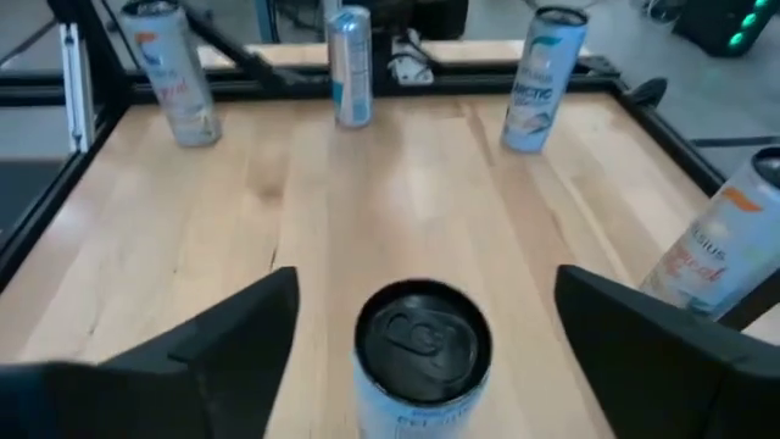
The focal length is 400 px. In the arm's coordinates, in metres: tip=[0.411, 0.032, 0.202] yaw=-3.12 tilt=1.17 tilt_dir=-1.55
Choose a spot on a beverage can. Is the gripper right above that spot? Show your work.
Beverage can: at (722, 257)
Where the gripper would land: (416, 366)
Error right in the picture ≈ 0.214 m
Error up in the picture ≈ 0.106 m
Picture right, in the arm's axes = (cos(yaw), sin(yaw)) = (cos(-3.12), sin(-3.12)) = (-1.000, -0.022)
Picture up, in the arm's axes = (-sin(yaw), cos(yaw)) = (0.022, -1.000)
Move = error right * picture right + error up * picture up = 0.214 * (-1.000, -0.022) + 0.106 * (0.022, -1.000) = (-0.212, -0.111) m
New position = tip + move = (0.411, 0.032) + (-0.212, -0.111) = (0.199, -0.079) m
Length of the move = sqrt((-0.212)^2 + (-0.111)^2) = 0.239 m
Lined up (within 0.02 m)? 0.239 >= 0.02, so no
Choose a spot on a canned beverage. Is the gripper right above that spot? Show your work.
Canned beverage: at (558, 24)
Where the gripper would land: (416, 366)
Error right in the picture ≈ 0.159 m
Error up in the picture ≈ 0.352 m
Picture right, in the arm's axes = (cos(yaw), sin(yaw)) = (cos(-3.12), sin(-3.12)) = (-1.000, -0.022)
Picture up, in the arm's axes = (-sin(yaw), cos(yaw)) = (0.022, -1.000)
Move = error right * picture right + error up * picture up = 0.159 * (-1.000, -0.022) + 0.352 * (0.022, -1.000) = (-0.151, -0.355) m
New position = tip + move = (0.411, 0.032) + (-0.151, -0.355) = (0.260, -0.323) m
Length of the move = sqrt((-0.151)^2 + (-0.355)^2) = 0.386 m
Lined up (within 0.02 m)? 0.386 >= 0.02, so no
